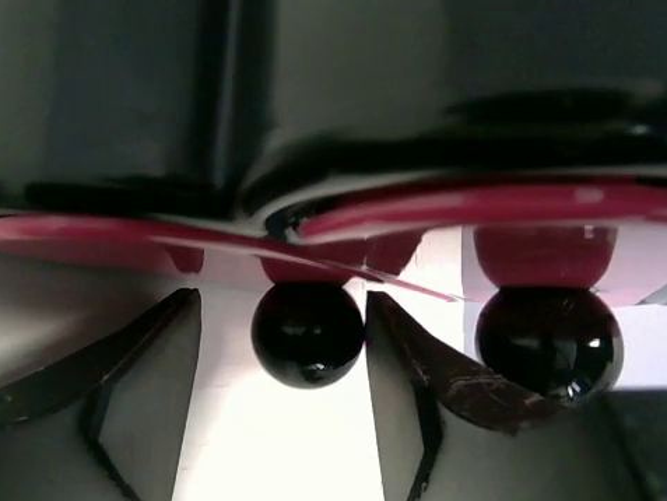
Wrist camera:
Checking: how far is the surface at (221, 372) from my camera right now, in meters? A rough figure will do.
Roughly 0.17m.
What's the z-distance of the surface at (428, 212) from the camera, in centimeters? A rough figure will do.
Estimated at 6cm.
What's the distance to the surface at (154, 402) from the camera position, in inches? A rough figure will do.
Close to 4in.
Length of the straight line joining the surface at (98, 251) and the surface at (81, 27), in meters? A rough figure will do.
~0.04m
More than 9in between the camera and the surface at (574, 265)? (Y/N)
N
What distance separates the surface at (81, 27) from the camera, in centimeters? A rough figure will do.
The depth is 6cm.
